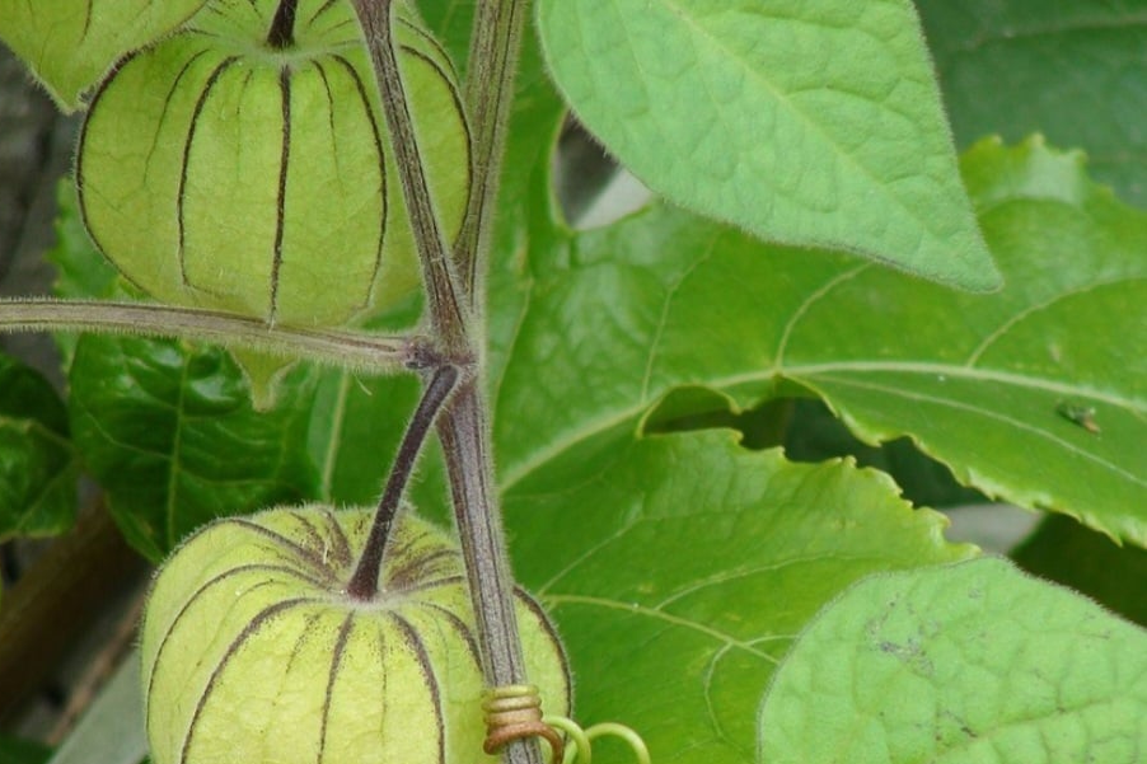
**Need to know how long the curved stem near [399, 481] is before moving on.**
Roughly 2.0 centimetres

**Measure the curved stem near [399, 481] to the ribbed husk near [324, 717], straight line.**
Roughly 2.0 centimetres

